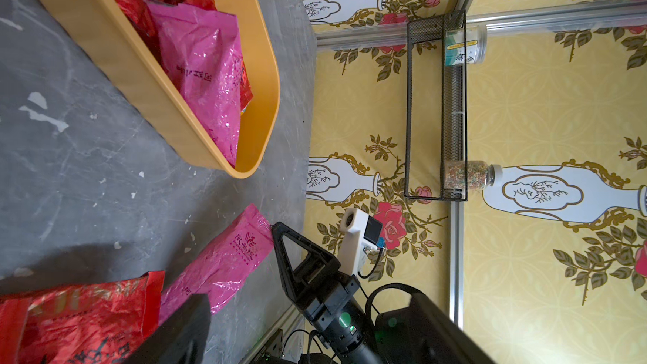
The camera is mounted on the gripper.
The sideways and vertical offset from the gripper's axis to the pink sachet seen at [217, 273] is 8.8 cm to the left and 11.5 cm down.
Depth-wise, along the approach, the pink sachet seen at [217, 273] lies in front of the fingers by 11.7 cm.
